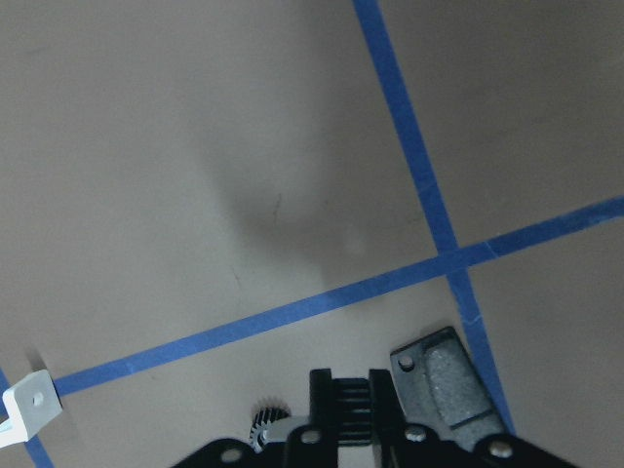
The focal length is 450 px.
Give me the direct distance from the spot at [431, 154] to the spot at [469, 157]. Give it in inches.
~0.7 in
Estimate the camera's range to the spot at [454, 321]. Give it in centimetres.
~22.2 cm
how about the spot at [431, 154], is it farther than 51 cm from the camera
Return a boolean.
false
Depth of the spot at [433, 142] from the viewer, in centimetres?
~20.4 cm
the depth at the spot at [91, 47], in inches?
~7.9 in
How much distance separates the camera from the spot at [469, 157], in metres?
~0.205 m
